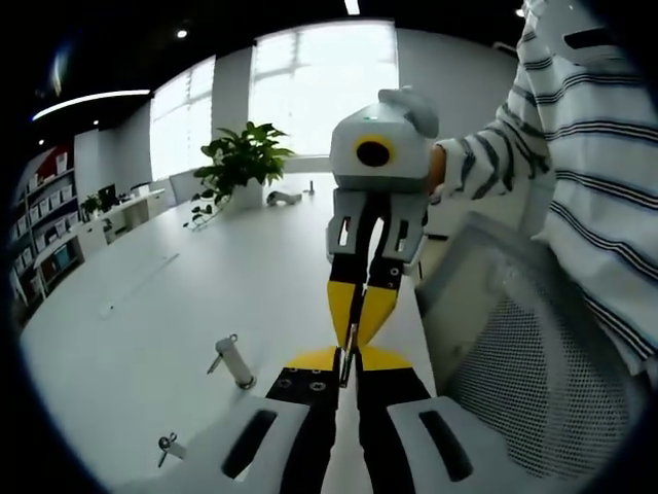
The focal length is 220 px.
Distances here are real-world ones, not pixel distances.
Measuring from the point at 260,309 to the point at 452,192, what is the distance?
320 millimetres

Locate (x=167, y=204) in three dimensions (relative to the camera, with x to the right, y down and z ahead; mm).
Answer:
(-2553, -682, 2330)

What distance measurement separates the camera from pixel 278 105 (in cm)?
207.4

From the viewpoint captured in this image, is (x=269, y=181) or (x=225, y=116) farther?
(x=225, y=116)

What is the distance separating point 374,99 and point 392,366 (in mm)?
2552

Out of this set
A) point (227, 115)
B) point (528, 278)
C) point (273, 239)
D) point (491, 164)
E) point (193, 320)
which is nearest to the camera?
point (528, 278)

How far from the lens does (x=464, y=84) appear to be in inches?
62.83

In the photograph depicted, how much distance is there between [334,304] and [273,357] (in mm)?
145

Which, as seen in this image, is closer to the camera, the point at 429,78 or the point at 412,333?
the point at 412,333

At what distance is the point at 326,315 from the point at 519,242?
0.278 metres

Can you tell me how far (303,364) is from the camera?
0.296ft

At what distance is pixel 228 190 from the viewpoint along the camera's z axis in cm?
67.3

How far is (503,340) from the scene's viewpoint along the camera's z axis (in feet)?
0.592

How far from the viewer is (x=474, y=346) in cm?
22.0

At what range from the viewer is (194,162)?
8.370 ft

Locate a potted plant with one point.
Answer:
[242, 159]

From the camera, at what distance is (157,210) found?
2.165 meters

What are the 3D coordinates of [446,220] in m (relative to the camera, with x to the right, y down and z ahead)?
(1.186, -0.352, 2.289)

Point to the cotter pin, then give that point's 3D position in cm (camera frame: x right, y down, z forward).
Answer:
[350, 345], at (0.4, 6.2, 13.5)
